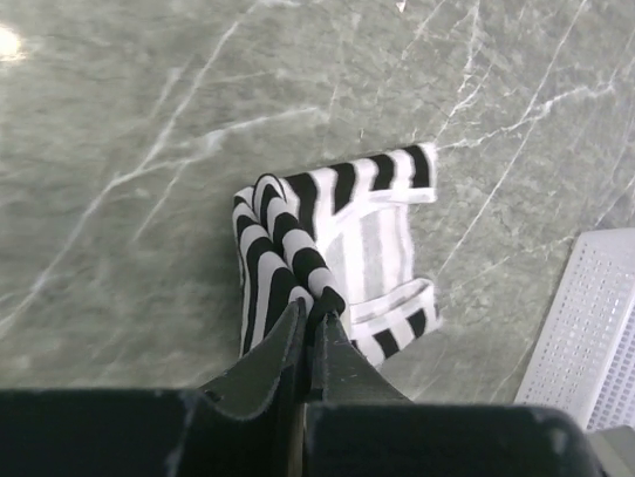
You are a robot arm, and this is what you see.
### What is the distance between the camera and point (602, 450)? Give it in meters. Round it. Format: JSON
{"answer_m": 0.19}

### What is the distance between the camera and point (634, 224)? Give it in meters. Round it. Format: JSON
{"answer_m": 0.69}

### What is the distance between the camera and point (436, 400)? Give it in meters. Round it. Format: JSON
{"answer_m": 0.50}

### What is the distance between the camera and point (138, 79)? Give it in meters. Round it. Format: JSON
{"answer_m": 0.27}

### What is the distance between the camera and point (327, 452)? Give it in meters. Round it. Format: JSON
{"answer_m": 0.03}

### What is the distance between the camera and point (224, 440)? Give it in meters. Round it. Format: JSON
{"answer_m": 0.04}

